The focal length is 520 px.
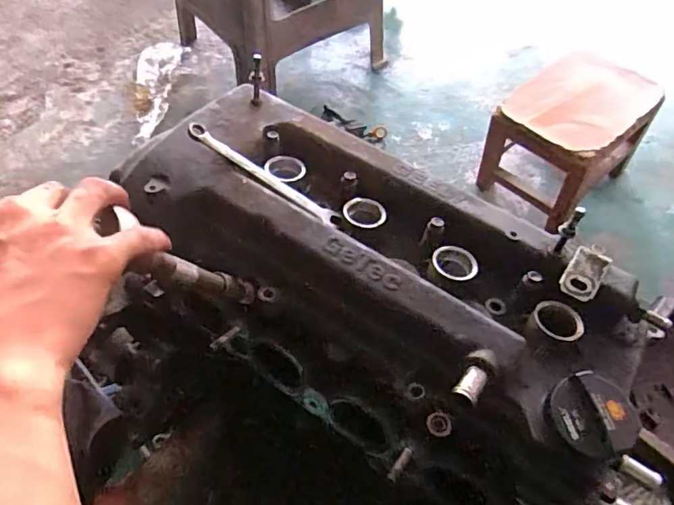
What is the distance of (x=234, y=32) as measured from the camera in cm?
133.5

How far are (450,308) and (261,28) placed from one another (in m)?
1.130

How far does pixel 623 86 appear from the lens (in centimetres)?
109.1

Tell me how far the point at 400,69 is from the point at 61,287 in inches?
59.55

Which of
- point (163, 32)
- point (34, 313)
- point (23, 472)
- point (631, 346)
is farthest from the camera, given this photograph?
point (163, 32)

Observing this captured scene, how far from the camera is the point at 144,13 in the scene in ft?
5.456

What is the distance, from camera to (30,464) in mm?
176

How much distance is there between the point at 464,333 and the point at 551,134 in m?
0.806

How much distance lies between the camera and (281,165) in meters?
0.490

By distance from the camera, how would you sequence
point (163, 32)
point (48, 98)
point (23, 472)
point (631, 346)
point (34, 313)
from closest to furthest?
point (23, 472)
point (34, 313)
point (631, 346)
point (48, 98)
point (163, 32)

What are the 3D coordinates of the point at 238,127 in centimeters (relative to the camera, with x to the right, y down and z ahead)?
(-9.4, -11.8, 49.0)

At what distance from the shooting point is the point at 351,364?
436 millimetres

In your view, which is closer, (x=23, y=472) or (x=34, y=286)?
(x=23, y=472)

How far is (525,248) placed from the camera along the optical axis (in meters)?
0.422

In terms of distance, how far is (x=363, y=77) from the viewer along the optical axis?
151.9 cm

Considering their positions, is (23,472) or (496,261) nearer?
(23,472)

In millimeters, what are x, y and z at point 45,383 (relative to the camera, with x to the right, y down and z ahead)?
(-113, 51, 201)

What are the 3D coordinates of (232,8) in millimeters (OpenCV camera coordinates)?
(-259, -607, 1288)

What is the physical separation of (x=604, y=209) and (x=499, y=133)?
0.341 meters

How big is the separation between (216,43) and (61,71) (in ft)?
1.514

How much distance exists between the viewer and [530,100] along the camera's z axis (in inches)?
43.83

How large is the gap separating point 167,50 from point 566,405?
5.024 ft

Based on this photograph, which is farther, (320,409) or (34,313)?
(320,409)
